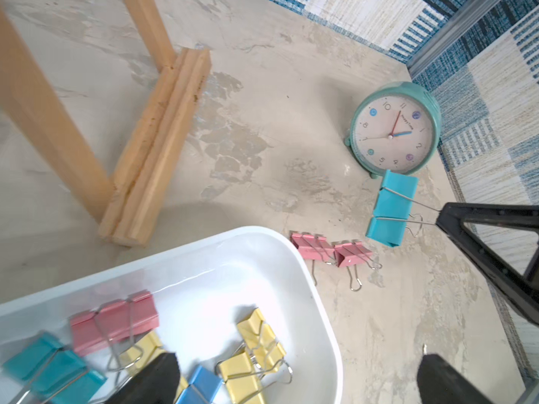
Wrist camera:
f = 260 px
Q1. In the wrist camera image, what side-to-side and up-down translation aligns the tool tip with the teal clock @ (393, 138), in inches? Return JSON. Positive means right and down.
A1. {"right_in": 5.2, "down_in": -0.9}

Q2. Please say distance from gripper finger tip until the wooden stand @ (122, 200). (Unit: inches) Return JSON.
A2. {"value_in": 6.4}

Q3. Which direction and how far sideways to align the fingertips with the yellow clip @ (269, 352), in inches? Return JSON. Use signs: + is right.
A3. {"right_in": -1.1}

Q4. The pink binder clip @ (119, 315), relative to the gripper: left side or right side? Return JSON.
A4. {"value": "left"}

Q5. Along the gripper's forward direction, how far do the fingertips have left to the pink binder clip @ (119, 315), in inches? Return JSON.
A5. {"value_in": 2.9}

